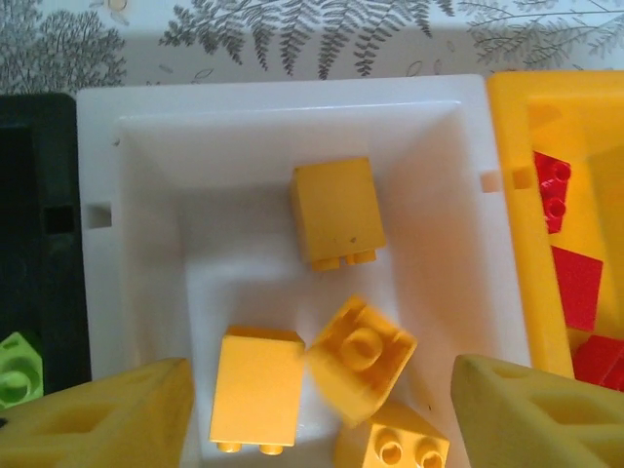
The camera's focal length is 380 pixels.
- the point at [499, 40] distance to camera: 213 millimeters
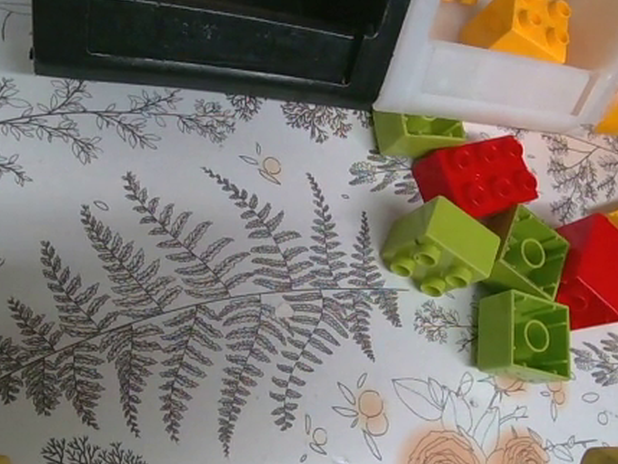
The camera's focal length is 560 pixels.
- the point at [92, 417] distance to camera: 168 millimeters
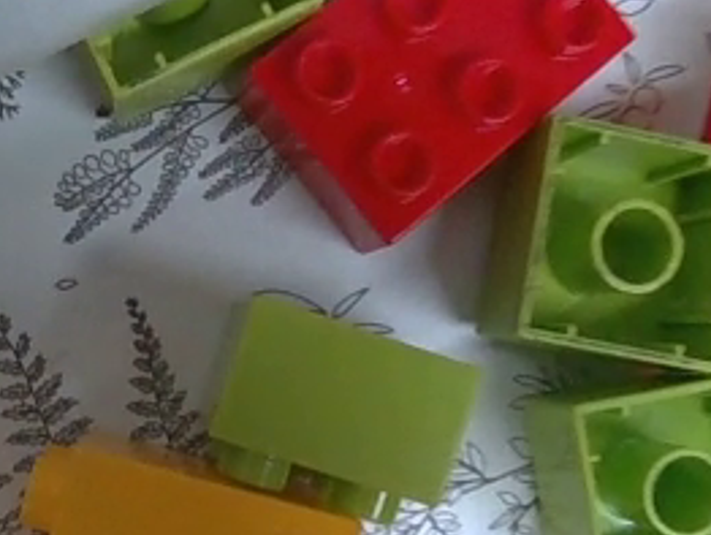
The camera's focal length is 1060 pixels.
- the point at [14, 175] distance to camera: 158 millimeters
